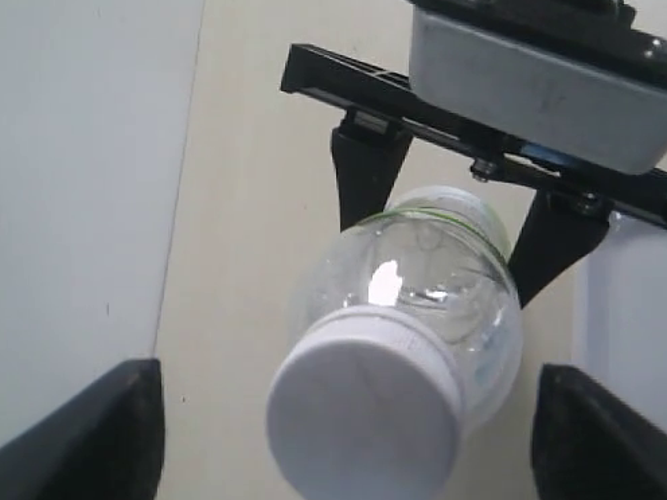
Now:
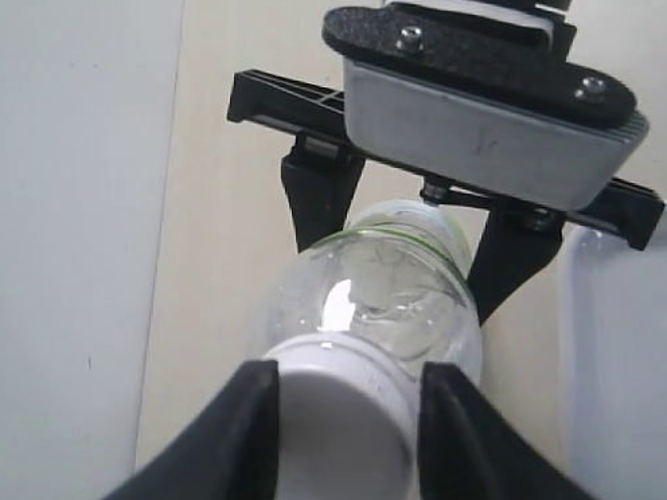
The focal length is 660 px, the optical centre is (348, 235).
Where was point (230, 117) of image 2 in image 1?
[283, 87]
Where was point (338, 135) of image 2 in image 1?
[390, 110]
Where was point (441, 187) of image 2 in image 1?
[492, 162]
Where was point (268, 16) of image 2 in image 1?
out of view
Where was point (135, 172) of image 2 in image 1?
[159, 137]
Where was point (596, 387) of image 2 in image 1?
[608, 375]
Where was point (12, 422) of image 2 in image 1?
[37, 372]
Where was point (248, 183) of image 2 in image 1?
[271, 156]
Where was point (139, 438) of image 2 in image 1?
hidden
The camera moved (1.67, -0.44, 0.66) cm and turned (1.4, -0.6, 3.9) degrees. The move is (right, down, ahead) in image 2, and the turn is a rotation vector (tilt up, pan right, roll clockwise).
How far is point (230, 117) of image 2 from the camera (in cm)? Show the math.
In image 1: (283, 87)
Lens distortion: small
Corrected for the turn = (283, 87) rotated by (-1.4, 0.6, -3.9) degrees = (281, 108)
Shift in x = 281 - 230 = 51 px
Pixels from centre = 281 - 348 = -67 px
Depth = (focal length · move right - pixels from centre · move ahead) / shift = (660 · 1.67 - (-67) · 0.66) / 51 = (1102.2 - (-44.22)) / 51 = 1146.42 / 51 = 22.5 cm
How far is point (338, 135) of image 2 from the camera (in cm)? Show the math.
In image 1: (390, 110)
Lens distortion: small
Corrected for the turn = (390, 110) rotated by (-1.4, 0.6, -3.9) degrees = (389, 124)
Shift in x = 389 - 338 = 51 px
Pixels from centre = 389 - 348 = 41 px
Depth = (focal length · move right - pixels from centre · move ahead) / shift = (660 · 1.67 - 41 · 0.66) / 51 = (1102.2 - 27.06) / 51 = 1075.14 / 51 = 21.1 cm
